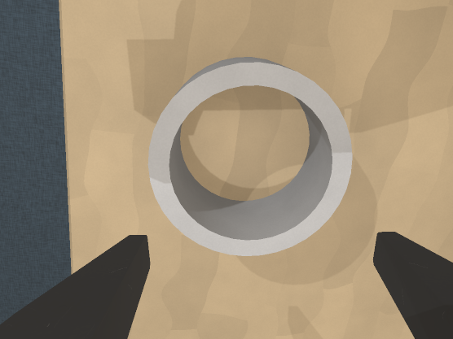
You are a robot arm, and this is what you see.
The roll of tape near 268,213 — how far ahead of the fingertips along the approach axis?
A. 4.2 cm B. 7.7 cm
B

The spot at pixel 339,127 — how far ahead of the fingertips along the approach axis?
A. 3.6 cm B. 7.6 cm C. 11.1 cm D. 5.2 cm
D

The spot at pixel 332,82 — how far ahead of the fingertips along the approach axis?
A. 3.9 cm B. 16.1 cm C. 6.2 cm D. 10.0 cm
D

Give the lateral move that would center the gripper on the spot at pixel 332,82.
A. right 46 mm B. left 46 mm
A

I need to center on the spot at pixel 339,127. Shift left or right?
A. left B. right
B

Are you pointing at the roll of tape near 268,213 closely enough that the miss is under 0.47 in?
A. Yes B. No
B

